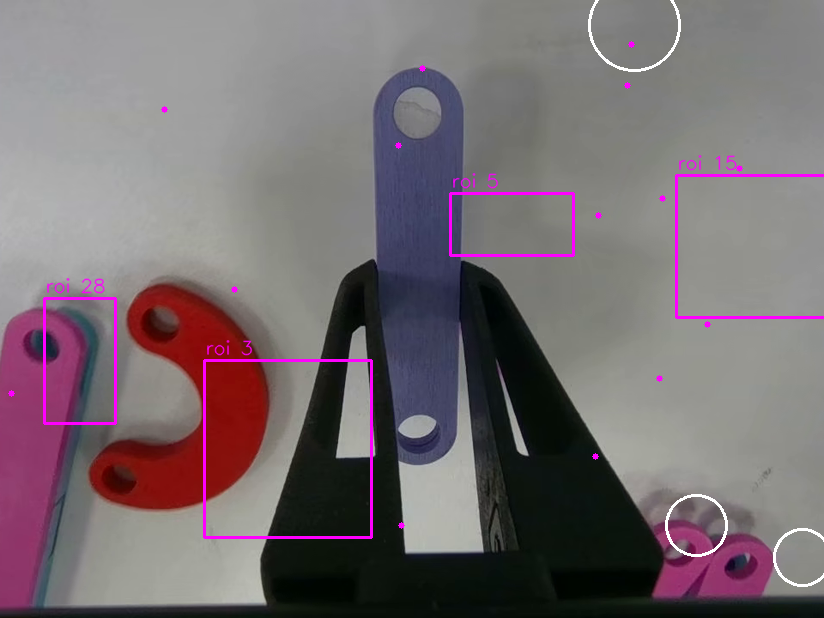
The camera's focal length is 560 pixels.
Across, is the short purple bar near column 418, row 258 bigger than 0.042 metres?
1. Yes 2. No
2
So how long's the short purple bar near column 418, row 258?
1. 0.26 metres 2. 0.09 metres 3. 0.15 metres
2
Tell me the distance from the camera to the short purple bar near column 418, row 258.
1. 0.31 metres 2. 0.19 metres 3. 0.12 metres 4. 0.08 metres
3
